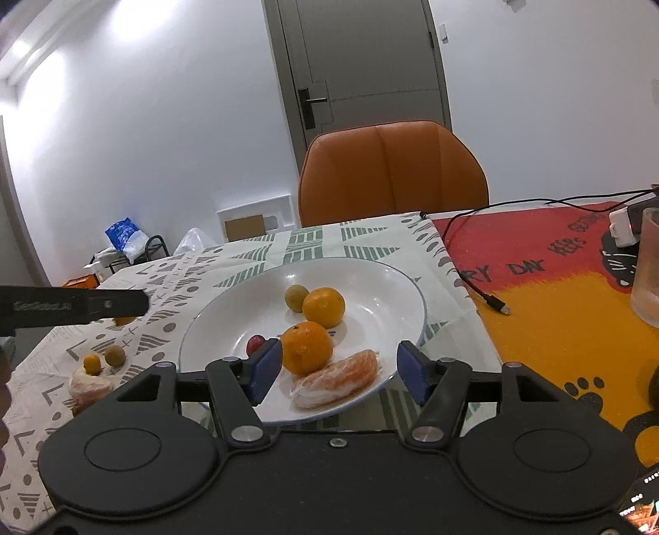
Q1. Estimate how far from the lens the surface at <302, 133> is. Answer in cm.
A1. 152.8

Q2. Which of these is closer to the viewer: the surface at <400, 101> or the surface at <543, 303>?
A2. surface at <543, 303>

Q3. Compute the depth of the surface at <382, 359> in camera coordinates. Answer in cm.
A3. 21.2

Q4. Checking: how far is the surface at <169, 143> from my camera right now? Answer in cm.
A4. 152.3

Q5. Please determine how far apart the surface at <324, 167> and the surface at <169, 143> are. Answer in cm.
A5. 137.4

